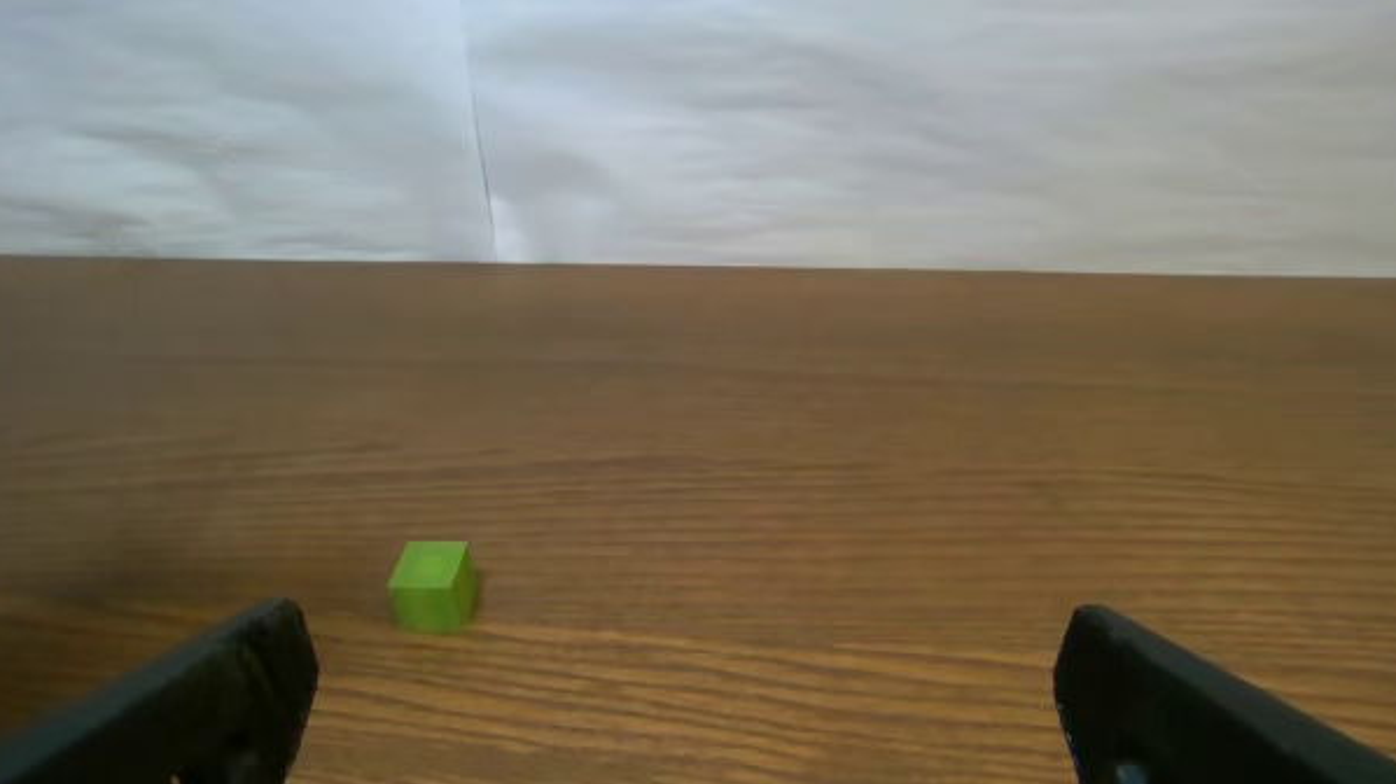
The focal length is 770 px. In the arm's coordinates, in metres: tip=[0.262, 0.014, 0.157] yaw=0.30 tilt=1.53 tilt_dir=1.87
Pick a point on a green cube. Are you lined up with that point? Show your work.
Green cube: at (433, 584)
Where the gripper would land if it went straight down: below the image
Gap right in the image ≈ -0.105 m
Gap up in the image ≈ 0.154 m
Image right, in the arm's axes = (cos(yaw), sin(yaw)) = (cos(0.30), sin(0.30)) = (0.955, 0.296)
Image up, in the arm's axes = (-sin(yaw), cos(yaw)) = (-0.296, 0.955)
Move = gap right × image right + gap up × image up = -0.105 × (0.955, 0.296) + 0.154 × (-0.296, 0.955) = (-0.146, 0.116) m
New position = tip + move = (0.262, 0.014) + (-0.146, 0.116) = (0.116, 0.130) m
Distance to move = √((-0.146)² + 0.116²) = 0.186 m
Lined up (within 0.02 m)? 0.186 ≥ 0.02, so no
